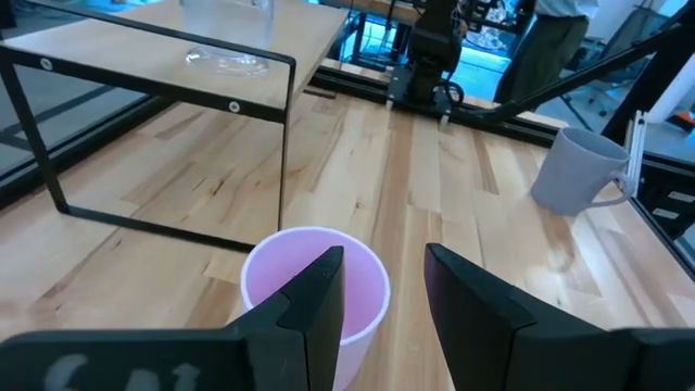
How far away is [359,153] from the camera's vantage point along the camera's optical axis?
518 millimetres

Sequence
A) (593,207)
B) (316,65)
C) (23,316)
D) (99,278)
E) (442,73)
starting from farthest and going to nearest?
(442,73) → (593,207) → (316,65) → (99,278) → (23,316)

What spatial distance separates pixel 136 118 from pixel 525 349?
1.698 feet

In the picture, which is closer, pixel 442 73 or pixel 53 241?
pixel 53 241

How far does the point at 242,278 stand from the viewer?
0.649 ft

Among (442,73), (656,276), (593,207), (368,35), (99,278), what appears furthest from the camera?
(368,35)

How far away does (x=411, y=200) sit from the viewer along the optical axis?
0.45 m

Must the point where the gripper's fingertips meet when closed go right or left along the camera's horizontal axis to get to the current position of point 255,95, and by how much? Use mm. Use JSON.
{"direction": "left", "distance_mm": 78}

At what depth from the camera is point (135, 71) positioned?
240mm

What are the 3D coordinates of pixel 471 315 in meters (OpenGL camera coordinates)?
(0.025, -0.024, -0.073)

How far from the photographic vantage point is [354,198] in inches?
16.95

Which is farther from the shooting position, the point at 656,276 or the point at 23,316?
the point at 656,276

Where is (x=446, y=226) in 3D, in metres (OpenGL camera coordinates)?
(0.116, -0.033, -0.425)

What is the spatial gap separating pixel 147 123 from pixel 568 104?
4329 mm

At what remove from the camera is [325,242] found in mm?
244

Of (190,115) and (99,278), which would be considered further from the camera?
(190,115)

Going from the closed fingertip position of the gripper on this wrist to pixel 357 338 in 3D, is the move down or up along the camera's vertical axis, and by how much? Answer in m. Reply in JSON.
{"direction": "down", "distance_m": 0.052}

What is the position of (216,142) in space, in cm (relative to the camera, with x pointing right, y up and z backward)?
(-17.8, 7.4, -46.4)

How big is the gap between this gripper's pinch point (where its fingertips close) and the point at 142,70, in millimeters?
232

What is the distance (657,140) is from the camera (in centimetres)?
322.5

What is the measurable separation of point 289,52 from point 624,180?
0.44m

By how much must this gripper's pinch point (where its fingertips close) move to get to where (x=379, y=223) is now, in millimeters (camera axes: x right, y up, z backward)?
(22, -8, -293)

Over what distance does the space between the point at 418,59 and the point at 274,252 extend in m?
0.52

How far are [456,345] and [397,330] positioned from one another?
230 millimetres

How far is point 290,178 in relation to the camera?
437 mm

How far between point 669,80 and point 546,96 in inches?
7.24

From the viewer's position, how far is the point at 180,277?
295 millimetres
